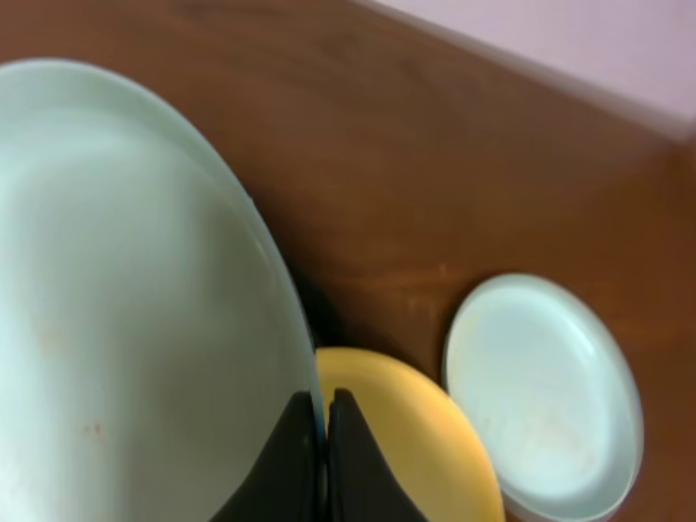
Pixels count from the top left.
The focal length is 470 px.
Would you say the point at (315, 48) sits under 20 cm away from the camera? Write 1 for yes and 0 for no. 0
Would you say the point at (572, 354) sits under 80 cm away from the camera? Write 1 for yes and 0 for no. 1
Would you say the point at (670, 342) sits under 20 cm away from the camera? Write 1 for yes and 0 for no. 0
